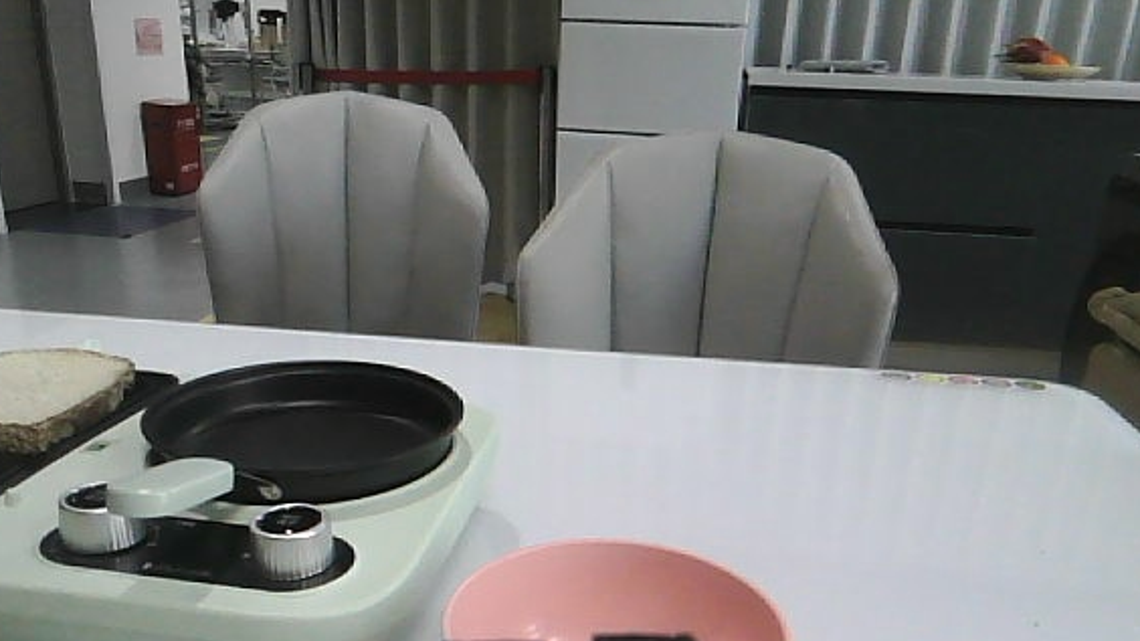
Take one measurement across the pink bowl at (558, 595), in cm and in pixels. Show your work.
Physical size: about 13.1 cm
Opposite edges: (447, 609), (786, 631)
Apparent size = sqrt((786 - 447)^2 + (631 - 609)^2) = 340 px
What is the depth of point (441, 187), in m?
1.72
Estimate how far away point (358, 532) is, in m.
0.44
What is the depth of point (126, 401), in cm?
58.4
